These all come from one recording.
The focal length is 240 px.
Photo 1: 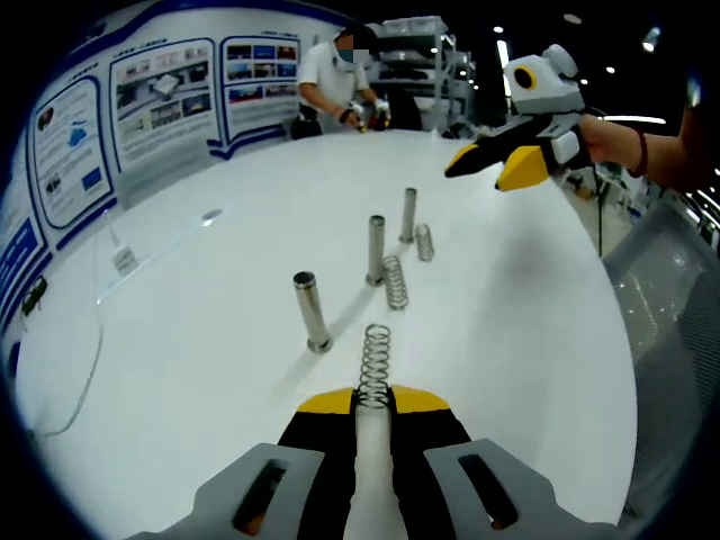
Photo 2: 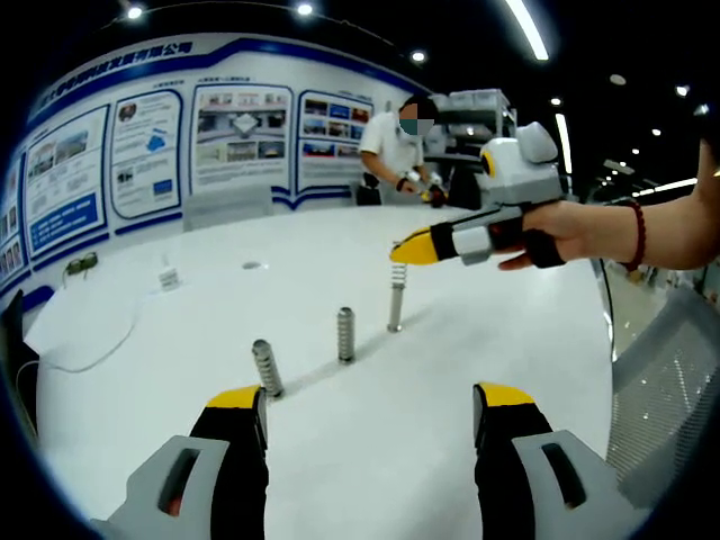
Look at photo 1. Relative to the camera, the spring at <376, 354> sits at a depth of 6 in.
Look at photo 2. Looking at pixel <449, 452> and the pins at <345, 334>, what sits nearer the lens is pixel <449, 452>.
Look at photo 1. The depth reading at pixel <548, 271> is 8 in.
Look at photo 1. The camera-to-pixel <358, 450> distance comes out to 4 in.
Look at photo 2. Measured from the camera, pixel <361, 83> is 83 in away.
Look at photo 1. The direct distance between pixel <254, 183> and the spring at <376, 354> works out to 18 in.
